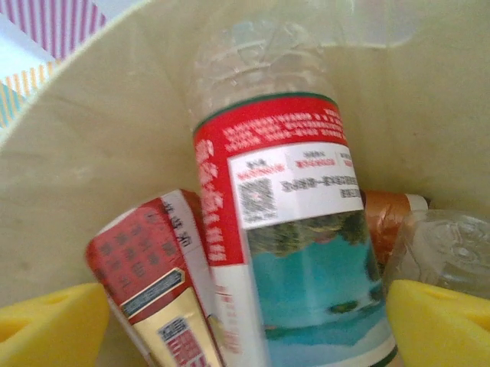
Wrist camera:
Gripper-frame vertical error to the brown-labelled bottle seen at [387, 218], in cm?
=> For the arm to point straight at the brown-labelled bottle seen at [387, 218], its up/down shift in the gripper's own frame is 5 centimetres down.
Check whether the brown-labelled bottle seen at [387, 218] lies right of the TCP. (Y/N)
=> Y
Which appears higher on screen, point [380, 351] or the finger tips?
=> The finger tips are higher in the photo.
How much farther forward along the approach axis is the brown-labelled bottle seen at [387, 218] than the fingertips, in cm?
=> Depth-wise, along the approach, the brown-labelled bottle seen at [387, 218] lies in front of the fingers by 12 centimetres.
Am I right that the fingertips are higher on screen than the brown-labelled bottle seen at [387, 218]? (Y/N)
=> N.
